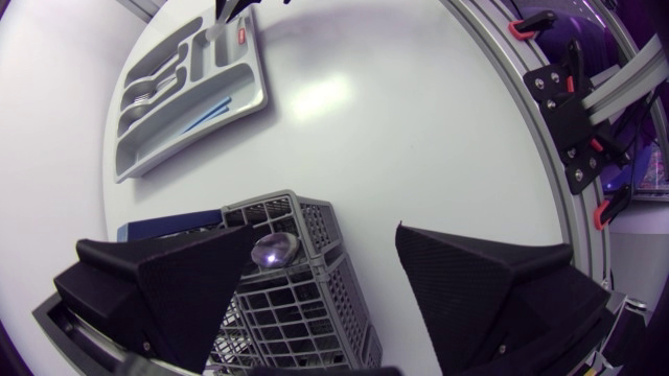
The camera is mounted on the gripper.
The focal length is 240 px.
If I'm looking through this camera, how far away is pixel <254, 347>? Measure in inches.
5.8

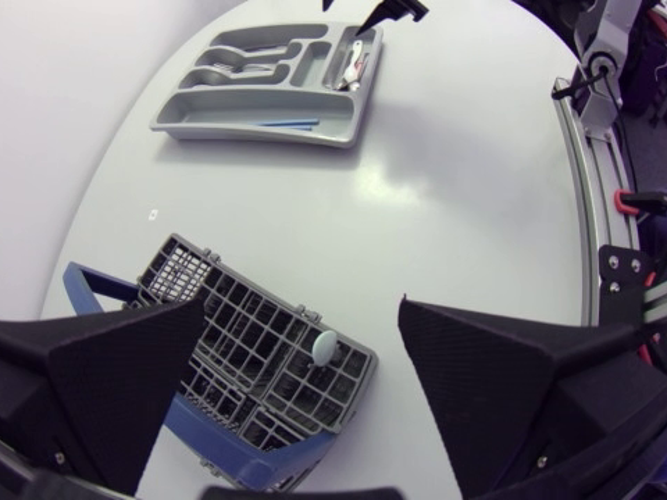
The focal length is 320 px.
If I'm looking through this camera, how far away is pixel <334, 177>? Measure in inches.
15.7

